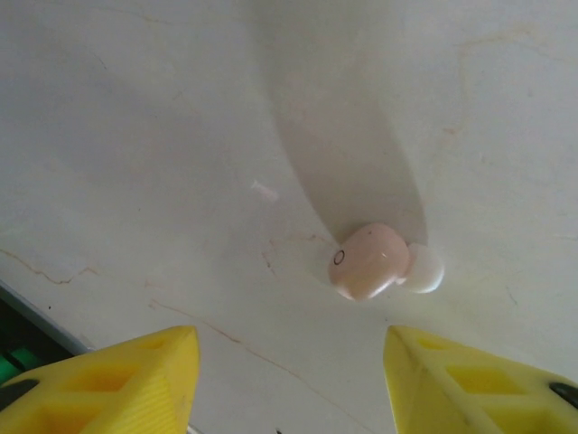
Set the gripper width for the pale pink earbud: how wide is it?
1.7 centimetres
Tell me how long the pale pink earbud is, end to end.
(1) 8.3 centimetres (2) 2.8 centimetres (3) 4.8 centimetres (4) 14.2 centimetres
(2)
